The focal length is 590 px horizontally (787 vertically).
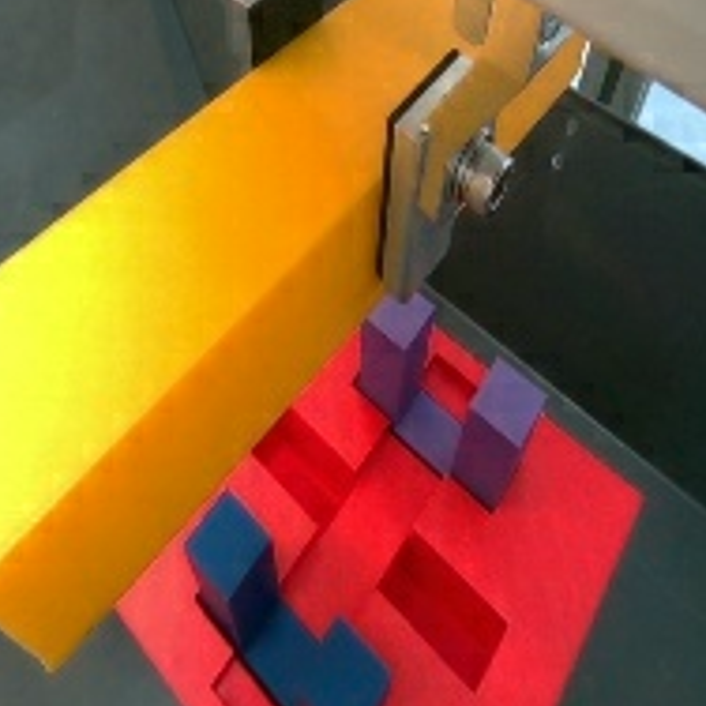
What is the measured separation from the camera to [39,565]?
84 mm

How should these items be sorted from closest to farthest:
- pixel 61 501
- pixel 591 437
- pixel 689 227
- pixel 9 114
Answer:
1. pixel 61 501
2. pixel 689 227
3. pixel 591 437
4. pixel 9 114

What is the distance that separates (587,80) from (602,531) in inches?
9.37

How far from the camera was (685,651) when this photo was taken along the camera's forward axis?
0.370 metres

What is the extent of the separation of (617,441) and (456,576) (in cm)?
17.0

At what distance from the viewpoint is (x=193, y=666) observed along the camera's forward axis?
0.985ft

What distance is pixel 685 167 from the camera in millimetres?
328

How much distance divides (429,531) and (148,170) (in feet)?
0.863

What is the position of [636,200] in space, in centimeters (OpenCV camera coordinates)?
(16.5, -6.7, 35.0)

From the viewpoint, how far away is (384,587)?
0.364 metres

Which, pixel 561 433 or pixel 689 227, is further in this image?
pixel 561 433

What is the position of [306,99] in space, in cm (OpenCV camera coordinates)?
(-1.0, -4.1, 12.6)

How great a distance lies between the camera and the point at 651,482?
418 millimetres

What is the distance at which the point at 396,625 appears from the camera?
314 mm

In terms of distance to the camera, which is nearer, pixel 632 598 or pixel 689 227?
pixel 689 227

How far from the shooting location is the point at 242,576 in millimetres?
267

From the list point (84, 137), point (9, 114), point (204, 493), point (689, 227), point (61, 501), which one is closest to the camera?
point (61, 501)

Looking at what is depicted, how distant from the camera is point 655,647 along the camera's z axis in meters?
0.370

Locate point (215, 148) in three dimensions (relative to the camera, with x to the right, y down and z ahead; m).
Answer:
(-0.028, -0.031, 0.115)

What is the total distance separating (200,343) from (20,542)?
0.111 ft

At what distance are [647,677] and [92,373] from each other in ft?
1.231

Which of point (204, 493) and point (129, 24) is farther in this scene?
point (129, 24)
